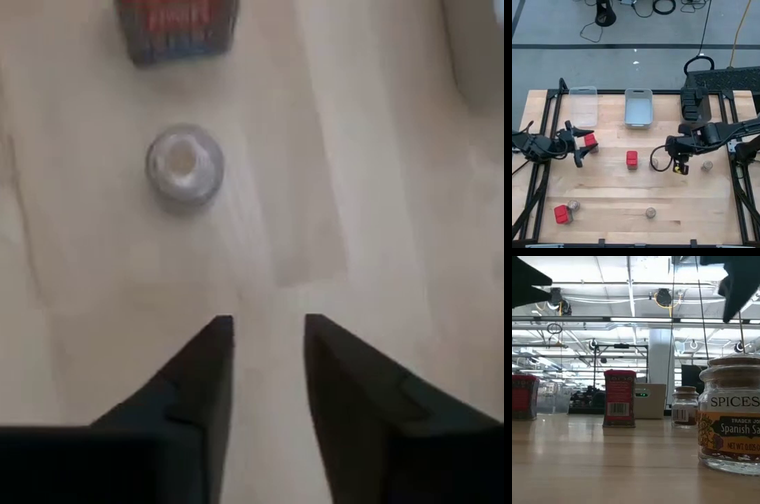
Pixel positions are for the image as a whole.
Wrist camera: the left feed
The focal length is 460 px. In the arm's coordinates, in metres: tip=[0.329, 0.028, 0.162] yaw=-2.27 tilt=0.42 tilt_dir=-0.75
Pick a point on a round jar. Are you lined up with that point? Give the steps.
Round jar: pixel (182, 165)
Where the gripper would land: (235, 299)
Gap right in the picture ≈ -0.029 m
Gap up in the picture ≈ 0.068 m
Picture right, in the arm's axes = (cos(yaw), sin(yaw)) = (cos(-2.27), sin(-2.27)) = (-0.644, -0.765)
Picture up, in the arm's axes = (-sin(yaw), cos(yaw)) = (0.765, -0.644)
Move = gap right * picture right + gap up * picture up = -0.029 * (-0.644, -0.765) + 0.068 * (0.765, -0.644) = (0.071, -0.022) m
New position = tip + move = (0.329, 0.028) + (0.071, -0.022) = (0.400, 0.006) m
Distance to move = sqrt(0.071^2 + (-0.022)^2) = 0.074 m
Lined up (within 0.02 m)? 0.074 >= 0.02, so no
